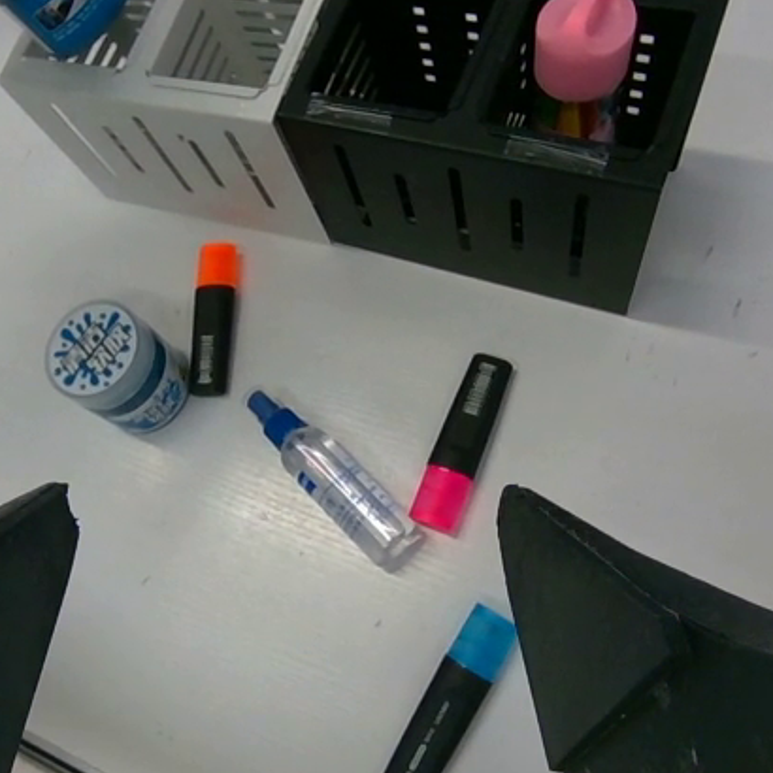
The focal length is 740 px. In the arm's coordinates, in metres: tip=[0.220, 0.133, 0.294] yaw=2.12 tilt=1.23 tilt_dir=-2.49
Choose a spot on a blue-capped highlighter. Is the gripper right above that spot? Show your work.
Blue-capped highlighter: at (470, 668)
Where the gripper would land: (449, 611)
Offset right in the picture ≈ 0.011 m
Offset up in the picture ≈ -0.029 m
Picture right, in the arm's axes = (cos(yaw), sin(yaw)) = (cos(2.12), sin(2.12)) = (-0.522, 0.853)
Picture up, in the arm's axes = (-sin(yaw), cos(yaw)) = (-0.853, -0.522)
Move = offset right × picture right + offset up × picture up = 0.011 × (-0.522, 0.853) + (-0.029) × (-0.853, -0.522) = (0.019, 0.025) m
Goal = tip + move = (0.220, 0.133) + (0.019, 0.025) = (0.239, 0.158) m
Distance to move = √(0.019² + 0.025²) = 0.031 m
Lined up (within 0.02 m)? 0.031 ≥ 0.02, so no
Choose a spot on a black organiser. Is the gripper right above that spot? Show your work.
Black organiser: at (419, 157)
Where the gripper would land: (449, 611)
Offset right in the picture ≈ 0.012 m (as if seen from straight overhead; perspective puts the point's pixel left of the landing spot)
Offset up in the picture ≈ 0.203 m
Picture right, in the arm's axes = (cos(yaw), sin(yaw)) = (cos(2.12), sin(2.12)) = (-0.522, 0.853)
Picture up, in the arm's axes = (-sin(yaw), cos(yaw)) = (-0.853, -0.522)
Move = offset right × picture right + offset up × picture up = 0.012 × (-0.522, 0.853) + 0.203 × (-0.853, -0.522) = (-0.179, -0.096) m
Goal = tip + move = (0.220, 0.133) + (-0.179, -0.096) = (0.041, 0.037) m
Distance to move = √((-0.179)² + (-0.096)²) = 0.203 m
Lined up (within 0.02 m)? 0.203 ≥ 0.02, so no
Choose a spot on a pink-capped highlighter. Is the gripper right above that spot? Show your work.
Pink-capped highlighter: at (440, 506)
Where the gripper would land: (449, 611)
Offset right in the picture ≈ -0.001 m
Offset up in the picture ≈ 0.054 m
Picture right, in the arm's axes = (cos(yaw), sin(yaw)) = (cos(2.12), sin(2.12)) = (-0.522, 0.853)
Picture up, in the arm's axes = (-sin(yaw), cos(yaw)) = (-0.853, -0.522)
Move = offset right × picture right + offset up × picture up = -0.001 × (-0.522, 0.853) + 0.054 × (-0.853, -0.522) = (-0.046, -0.029) m
Goal = tip + move = (0.220, 0.133) + (-0.046, -0.029) = (0.174, 0.104) m
Distance to move = √((-0.046)² + (-0.029)²) = 0.054 m
Lined up (within 0.02 m)? 0.054 ≥ 0.02, so no
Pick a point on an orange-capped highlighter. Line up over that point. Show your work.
Orange-capped highlighter: at (217, 276)
Where the gripper would land: (449, 611)
Offset right in the picture ≈ -0.138 m
Offset up in the picture ≈ 0.215 m
Picture right, in the arm's axes = (cos(yaw), sin(yaw)) = (cos(2.12), sin(2.12)) = (-0.522, 0.853)
Picture up, in the arm's axes = (-sin(yaw), cos(yaw)) = (-0.853, -0.522)
Move = offset right × picture right + offset up × picture up = -0.138 × (-0.522, 0.853) + 0.215 × (-0.853, -0.522) = (-0.111, -0.230) m
Goal = tip + move = (0.220, 0.133) + (-0.111, -0.230) = (0.109, -0.097) m
Distance to move = √((-0.111)² + (-0.230)²) = 0.255 m
Lined up before the move (within 0.02 m)? 0.255 ≥ 0.02, so no
